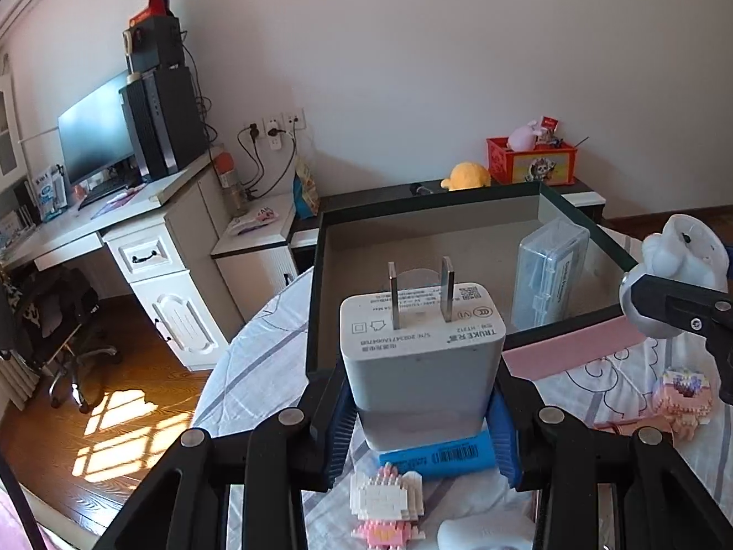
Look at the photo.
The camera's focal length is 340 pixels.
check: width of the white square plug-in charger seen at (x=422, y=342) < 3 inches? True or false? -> true
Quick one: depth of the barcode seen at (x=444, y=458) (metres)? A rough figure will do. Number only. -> 0.19
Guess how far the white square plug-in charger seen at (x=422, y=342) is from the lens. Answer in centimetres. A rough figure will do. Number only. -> 8
